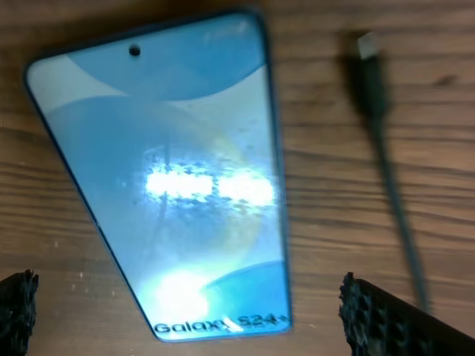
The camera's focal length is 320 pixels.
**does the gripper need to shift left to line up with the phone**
Yes

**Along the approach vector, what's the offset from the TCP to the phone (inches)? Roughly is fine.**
Roughly 1 inch

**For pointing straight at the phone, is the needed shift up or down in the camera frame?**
Up

